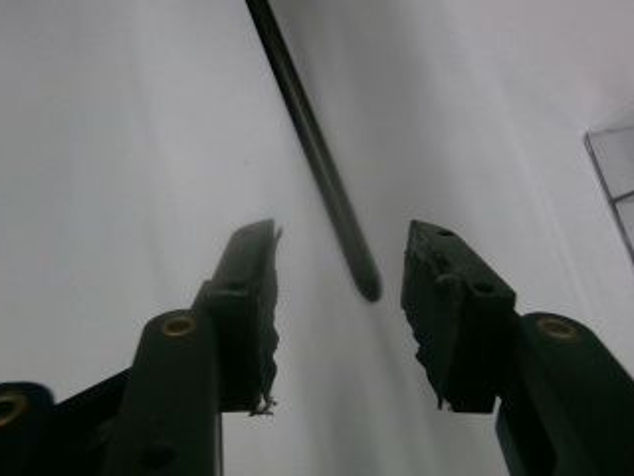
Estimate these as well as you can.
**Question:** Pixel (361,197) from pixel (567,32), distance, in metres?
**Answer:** 0.173m

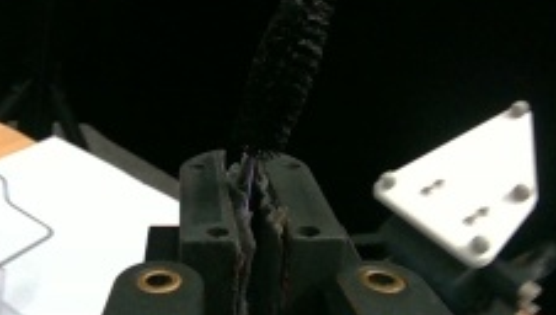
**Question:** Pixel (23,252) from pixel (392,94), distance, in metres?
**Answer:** 0.928m

